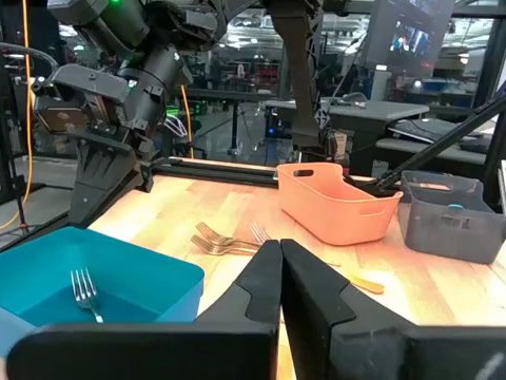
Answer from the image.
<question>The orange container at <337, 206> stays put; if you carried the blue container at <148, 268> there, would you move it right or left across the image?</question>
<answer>right</answer>
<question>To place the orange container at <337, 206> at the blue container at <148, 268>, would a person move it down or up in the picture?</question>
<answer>down</answer>
